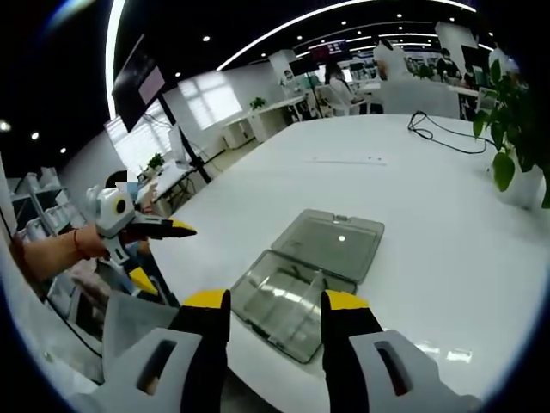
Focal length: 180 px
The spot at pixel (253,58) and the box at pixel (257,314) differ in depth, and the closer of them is the box at pixel (257,314).
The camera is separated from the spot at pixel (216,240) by 0.447 m.
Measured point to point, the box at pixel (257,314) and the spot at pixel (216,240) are 0.247 m apart.
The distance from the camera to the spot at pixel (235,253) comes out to 0.386 m.
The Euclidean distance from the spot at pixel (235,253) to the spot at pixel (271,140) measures 0.824 m.
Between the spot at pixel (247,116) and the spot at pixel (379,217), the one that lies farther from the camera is the spot at pixel (247,116).
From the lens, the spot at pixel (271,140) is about 1.029 m away.
